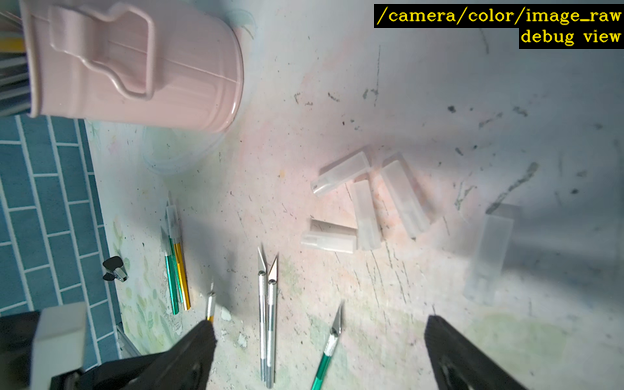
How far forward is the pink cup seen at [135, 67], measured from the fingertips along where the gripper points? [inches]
3.3
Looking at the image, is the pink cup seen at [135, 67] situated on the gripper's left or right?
left
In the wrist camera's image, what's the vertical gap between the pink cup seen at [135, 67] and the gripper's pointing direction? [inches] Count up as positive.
+3.8
